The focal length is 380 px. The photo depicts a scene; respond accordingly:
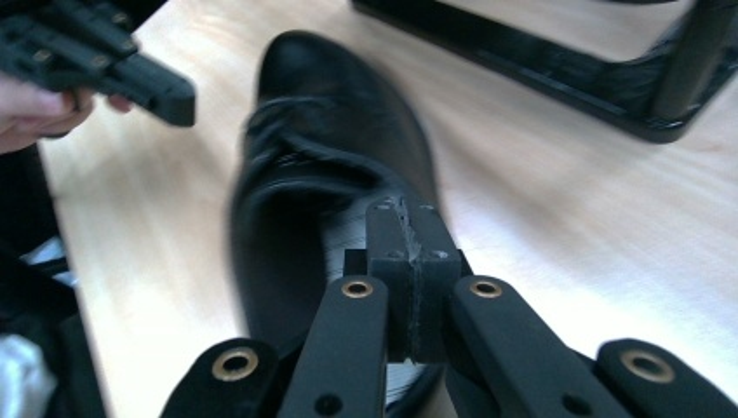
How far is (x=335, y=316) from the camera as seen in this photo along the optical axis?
0.213 ft

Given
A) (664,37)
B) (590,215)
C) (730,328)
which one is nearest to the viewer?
(730,328)

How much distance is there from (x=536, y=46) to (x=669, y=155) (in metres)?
0.097

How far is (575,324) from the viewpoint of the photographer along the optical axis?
171mm

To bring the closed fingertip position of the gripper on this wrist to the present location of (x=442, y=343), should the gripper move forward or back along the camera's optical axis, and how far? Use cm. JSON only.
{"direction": "back", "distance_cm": 2.9}

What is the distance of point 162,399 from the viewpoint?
0.768ft

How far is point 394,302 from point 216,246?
221mm

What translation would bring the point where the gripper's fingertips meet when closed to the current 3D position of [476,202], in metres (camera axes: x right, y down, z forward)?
(0.052, -0.010, 0.101)

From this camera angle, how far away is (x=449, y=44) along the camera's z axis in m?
0.262

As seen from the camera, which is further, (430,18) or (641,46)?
(430,18)

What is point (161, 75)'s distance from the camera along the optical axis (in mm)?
199

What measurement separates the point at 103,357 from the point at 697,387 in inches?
12.88

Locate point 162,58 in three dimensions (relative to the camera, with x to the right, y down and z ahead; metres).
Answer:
(-0.229, -0.167, 0.419)

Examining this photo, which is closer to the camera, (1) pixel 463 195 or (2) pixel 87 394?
(1) pixel 463 195

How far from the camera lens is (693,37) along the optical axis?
15.2 cm

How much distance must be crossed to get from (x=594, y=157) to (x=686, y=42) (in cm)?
6.2

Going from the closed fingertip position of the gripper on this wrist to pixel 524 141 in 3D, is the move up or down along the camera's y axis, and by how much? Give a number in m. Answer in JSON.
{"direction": "up", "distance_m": 0.045}

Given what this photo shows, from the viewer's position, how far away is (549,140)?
0.213 meters

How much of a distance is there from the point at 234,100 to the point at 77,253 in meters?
0.191

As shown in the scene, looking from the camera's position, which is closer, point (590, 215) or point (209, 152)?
point (590, 215)

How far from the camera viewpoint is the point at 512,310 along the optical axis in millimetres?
66

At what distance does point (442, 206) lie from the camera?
220 mm

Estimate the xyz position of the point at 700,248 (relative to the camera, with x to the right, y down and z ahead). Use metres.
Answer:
(0.147, 0.018, 0.166)

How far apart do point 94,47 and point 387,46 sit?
191 mm

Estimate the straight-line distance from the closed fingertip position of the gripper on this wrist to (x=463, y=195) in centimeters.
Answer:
11.6

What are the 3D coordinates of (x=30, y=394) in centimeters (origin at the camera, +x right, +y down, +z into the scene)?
(-24.7, 13.6, 27.6)

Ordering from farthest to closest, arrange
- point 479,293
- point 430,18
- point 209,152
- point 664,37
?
point 209,152, point 430,18, point 664,37, point 479,293
